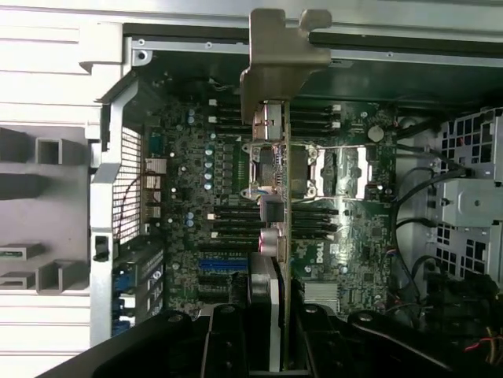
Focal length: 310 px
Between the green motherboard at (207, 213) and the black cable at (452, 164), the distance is 300 millimetres.
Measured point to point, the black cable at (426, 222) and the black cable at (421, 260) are 54 millimetres apart.
